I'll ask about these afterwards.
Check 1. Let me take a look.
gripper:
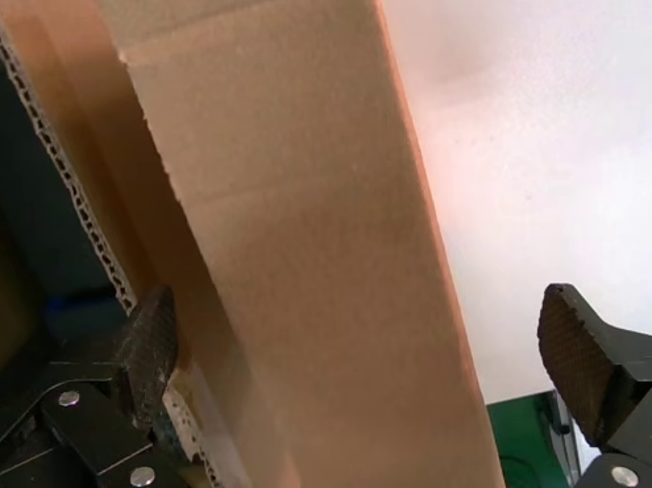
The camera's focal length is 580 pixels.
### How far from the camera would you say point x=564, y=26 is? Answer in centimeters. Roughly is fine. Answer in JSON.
{"value_cm": 31}

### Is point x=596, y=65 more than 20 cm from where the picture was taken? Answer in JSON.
{"value": true}

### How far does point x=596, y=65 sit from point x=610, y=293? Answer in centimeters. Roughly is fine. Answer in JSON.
{"value_cm": 16}

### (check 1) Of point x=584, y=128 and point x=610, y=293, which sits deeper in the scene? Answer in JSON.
{"value": "point x=610, y=293"}

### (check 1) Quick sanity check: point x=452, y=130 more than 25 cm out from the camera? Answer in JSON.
{"value": true}

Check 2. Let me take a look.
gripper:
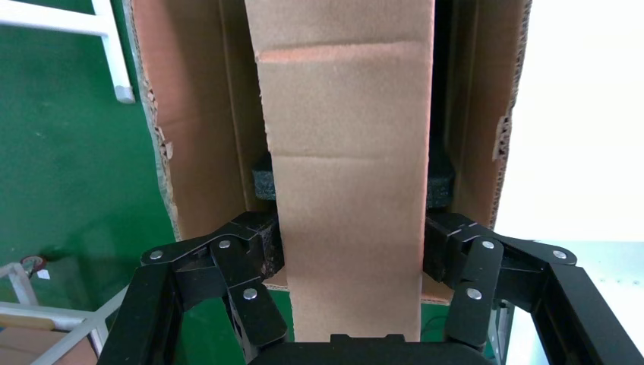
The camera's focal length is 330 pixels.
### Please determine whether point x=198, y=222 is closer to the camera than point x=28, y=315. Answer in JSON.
{"value": true}

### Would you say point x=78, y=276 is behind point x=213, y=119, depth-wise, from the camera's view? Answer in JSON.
{"value": true}

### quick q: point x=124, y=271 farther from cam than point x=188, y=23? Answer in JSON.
{"value": true}

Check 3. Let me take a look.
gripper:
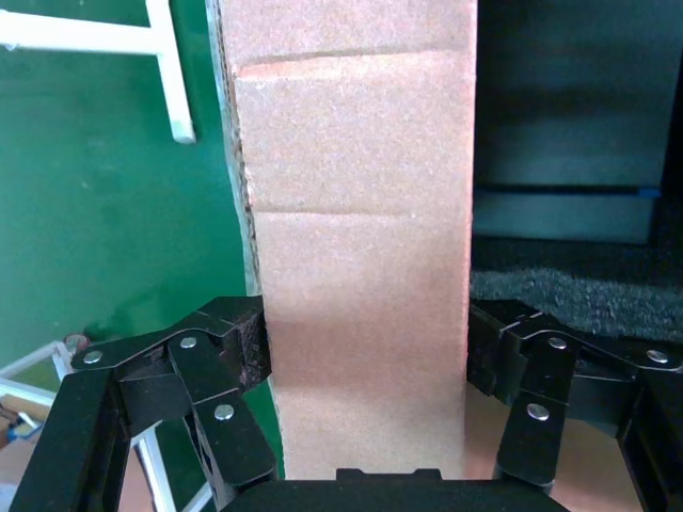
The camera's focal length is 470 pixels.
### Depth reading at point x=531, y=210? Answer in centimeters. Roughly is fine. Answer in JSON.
{"value_cm": 40}

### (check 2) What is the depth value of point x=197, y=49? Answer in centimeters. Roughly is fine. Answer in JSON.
{"value_cm": 34}

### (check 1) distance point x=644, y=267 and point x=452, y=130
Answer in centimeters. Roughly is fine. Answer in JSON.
{"value_cm": 16}

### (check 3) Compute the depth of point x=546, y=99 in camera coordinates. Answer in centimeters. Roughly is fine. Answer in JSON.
{"value_cm": 39}

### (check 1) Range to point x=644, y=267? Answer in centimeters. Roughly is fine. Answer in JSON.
{"value_cm": 38}

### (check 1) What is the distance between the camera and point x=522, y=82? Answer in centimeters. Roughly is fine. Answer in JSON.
{"value_cm": 33}

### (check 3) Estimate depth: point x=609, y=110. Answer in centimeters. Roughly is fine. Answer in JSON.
{"value_cm": 37}

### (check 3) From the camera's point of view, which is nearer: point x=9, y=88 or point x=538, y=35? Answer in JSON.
{"value": "point x=538, y=35"}

